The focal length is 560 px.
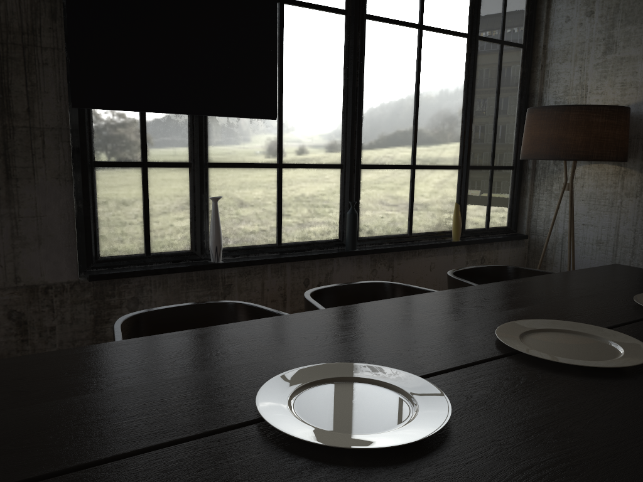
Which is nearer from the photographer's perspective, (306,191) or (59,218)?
(59,218)

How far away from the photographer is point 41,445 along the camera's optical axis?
1288 mm

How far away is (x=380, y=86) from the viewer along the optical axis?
4060mm

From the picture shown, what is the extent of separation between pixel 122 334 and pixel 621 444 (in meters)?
1.79

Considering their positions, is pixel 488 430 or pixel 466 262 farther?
pixel 466 262

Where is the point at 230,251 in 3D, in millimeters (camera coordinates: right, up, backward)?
(-590, 49, -3618)

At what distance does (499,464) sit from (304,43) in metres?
3.11

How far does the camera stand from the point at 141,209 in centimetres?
328

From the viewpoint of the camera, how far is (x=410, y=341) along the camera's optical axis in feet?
6.80

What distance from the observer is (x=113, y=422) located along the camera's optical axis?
140cm

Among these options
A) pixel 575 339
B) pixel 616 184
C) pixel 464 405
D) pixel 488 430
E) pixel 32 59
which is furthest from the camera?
pixel 616 184

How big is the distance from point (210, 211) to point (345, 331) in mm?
1659

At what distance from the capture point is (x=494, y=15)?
456cm

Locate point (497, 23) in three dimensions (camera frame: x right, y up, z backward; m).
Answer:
(1.45, 1.94, -4.59)

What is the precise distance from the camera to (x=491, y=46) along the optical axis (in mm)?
4601

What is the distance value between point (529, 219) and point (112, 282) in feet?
12.0

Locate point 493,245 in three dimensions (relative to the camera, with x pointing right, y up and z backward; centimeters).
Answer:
(151, 12, -488)

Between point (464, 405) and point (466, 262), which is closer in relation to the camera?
point (464, 405)

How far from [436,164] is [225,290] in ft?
6.71

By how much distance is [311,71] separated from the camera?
373cm

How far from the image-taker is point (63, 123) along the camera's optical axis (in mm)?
2884

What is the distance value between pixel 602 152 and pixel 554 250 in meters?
1.22

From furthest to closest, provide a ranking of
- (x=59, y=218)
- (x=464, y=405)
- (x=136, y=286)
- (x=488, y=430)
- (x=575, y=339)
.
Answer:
1. (x=136, y=286)
2. (x=59, y=218)
3. (x=575, y=339)
4. (x=464, y=405)
5. (x=488, y=430)
